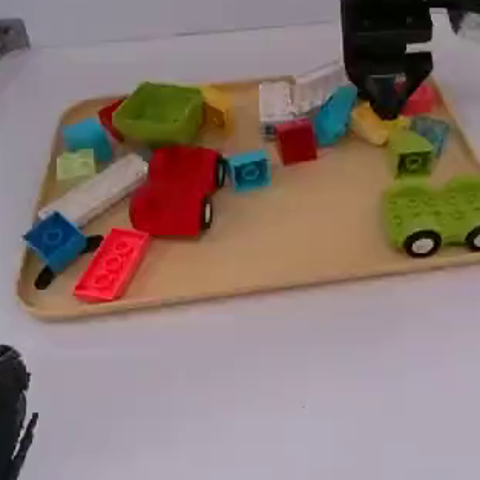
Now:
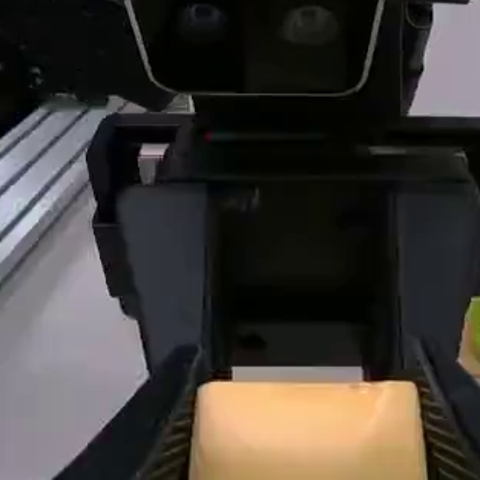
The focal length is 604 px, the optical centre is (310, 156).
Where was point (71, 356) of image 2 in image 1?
out of view
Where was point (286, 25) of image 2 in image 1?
moved
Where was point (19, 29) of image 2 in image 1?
moved
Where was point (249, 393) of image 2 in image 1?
moved
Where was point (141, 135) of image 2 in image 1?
moved
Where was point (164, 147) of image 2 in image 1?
moved
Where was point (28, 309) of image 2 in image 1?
out of view
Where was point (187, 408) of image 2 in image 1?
on the gripper
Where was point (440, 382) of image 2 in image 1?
on the gripper
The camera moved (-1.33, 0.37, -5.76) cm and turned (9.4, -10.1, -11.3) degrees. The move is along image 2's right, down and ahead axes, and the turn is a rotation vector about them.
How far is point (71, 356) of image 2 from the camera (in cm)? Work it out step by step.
Match in image 1: out of view, so can't triangulate
Estimated depth ≈ 47.4 cm
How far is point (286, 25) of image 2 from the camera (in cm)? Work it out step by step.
Match in image 1: it moved, so can't triangulate
Estimated depth ≈ 10.5 cm
